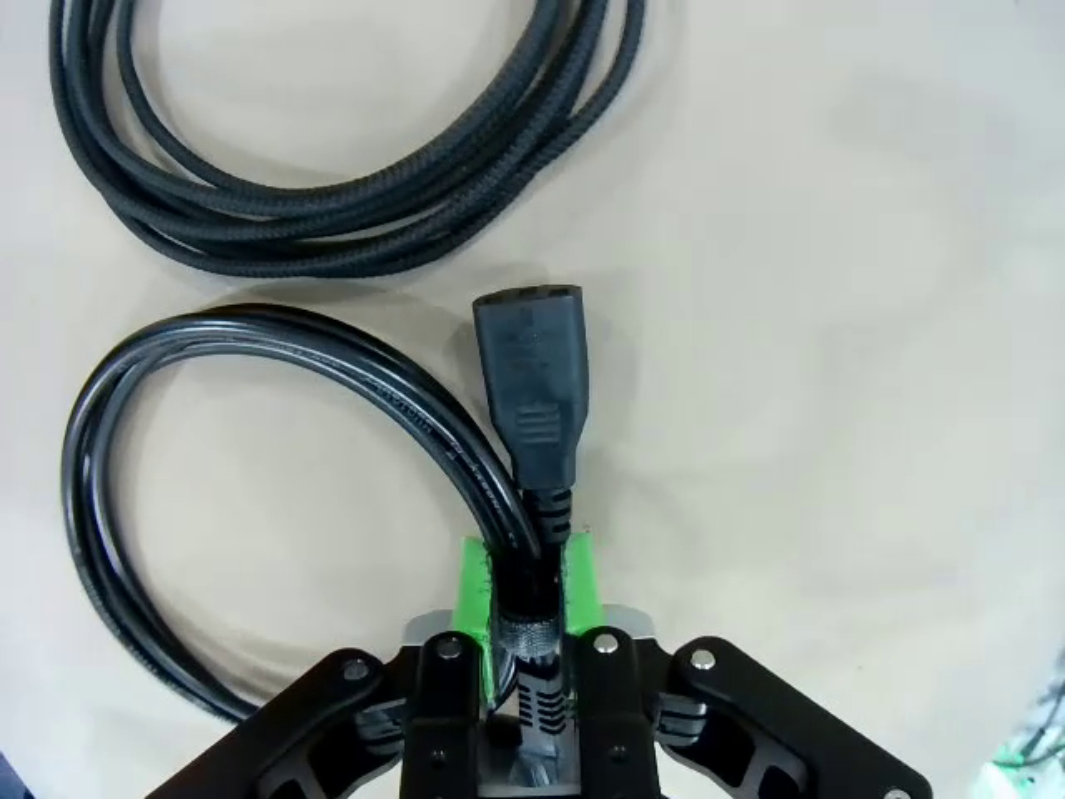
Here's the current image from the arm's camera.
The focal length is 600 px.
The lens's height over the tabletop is 14cm.
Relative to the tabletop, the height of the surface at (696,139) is 0cm.
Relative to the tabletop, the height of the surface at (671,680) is 7cm.
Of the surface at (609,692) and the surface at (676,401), the surface at (676,401) is lower.
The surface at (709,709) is 7cm above the tabletop.
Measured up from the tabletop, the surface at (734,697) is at 7cm.
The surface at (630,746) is 8cm above the tabletop.
